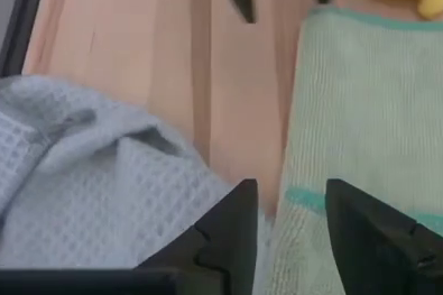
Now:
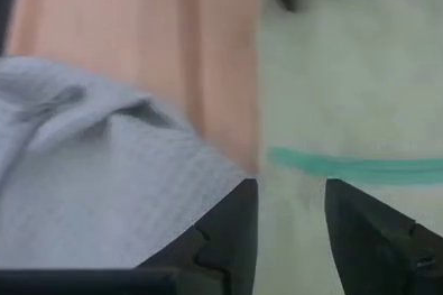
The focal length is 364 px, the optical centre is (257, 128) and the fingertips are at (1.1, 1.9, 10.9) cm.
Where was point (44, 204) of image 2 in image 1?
[52, 223]
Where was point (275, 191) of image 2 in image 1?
[290, 233]
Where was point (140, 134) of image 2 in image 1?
[148, 159]
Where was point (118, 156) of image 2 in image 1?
[125, 180]
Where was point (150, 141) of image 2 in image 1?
[158, 167]
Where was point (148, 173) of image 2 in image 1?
[154, 198]
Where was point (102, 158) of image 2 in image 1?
[110, 181]
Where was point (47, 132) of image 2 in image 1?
[58, 153]
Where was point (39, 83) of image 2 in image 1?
[53, 104]
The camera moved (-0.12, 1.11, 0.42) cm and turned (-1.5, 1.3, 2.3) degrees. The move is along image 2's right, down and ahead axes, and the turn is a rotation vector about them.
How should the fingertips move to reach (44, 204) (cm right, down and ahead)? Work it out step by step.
Same point in image 1: (52, 223)
Lens distortion: small
With the camera's turn undone = (52, 223) rotated by (1.5, -1.3, -2.3) degrees = (46, 222)
Parallax in y = 222 - 204 = 18 px
Pixels from centre = 222 - 128 = 94 px
Depth = (focal length · move down - pixels from centre · move ahead) / parallax = (364 · 1.11 - 94 · 0.42) / 18 = (404.04 - 39.48) / 18 = 364.56 / 18 = 20.3 cm
Right of the camera ≈ -12.1 cm
Down from the camera ≈ 4.3 cm
Offset = (right, down, depth) - fingertips = (-12.1, 4.3, 20.3) - (1.1, 1.9, 10.9) = (-13.2, 2.4, 9.4) cm
If I closed now, would that point be between the fingertips? no
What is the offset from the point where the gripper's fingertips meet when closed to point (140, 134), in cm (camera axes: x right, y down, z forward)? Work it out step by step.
Same point in image 1: (148, 159)
Lens distortion: small
With the camera's turn undone = (148, 159) rotated by (1.5, -1.3, -2.3) degrees = (140, 154)
Parallax in y = 154 - 134 = 20 px
Pixels from centre = 154 - 128 = 26 px
Depth = (focal length · move down - pixels from centre · move ahead) / parallax = (364 · 1.11 - 26 · 0.42) / 20 = (404.04 - 10.92) / 20 = 393.12 / 20 = 19.7 cm
Right of the camera = (x - centre x) · depth / focal length = (140 - 257) · 19.7 / 364 = -6.3 cm
Down from the camera = (y - centre y) · depth / focal length = (134 - 128) · 19.7 / 364 = 0.3 cm
Offset = (right, down, depth) - fingertips = (-6.3, 0.3, 19.7) - (1.1, 1.9, 10.9) = (-7.4, -1.6, 8.8) cm
If I closed now, would that point be between the fingertips? no
